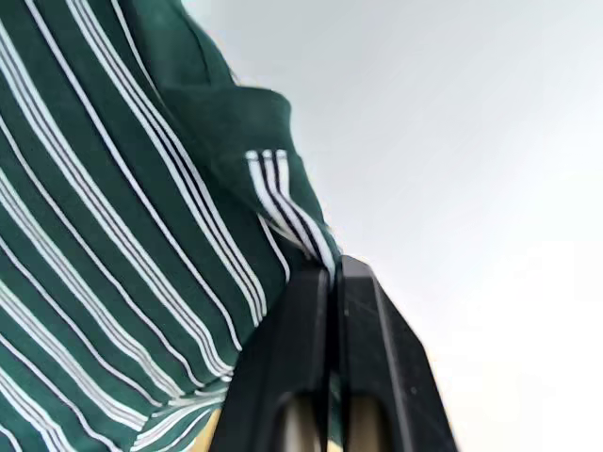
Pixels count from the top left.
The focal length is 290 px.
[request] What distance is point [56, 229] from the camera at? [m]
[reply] 0.155 m
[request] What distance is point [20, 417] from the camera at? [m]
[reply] 0.160 m
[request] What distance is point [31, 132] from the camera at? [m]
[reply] 0.143 m
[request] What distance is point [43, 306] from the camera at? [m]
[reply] 0.161 m
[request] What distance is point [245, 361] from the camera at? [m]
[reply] 0.061 m
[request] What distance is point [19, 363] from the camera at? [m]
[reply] 0.161 m
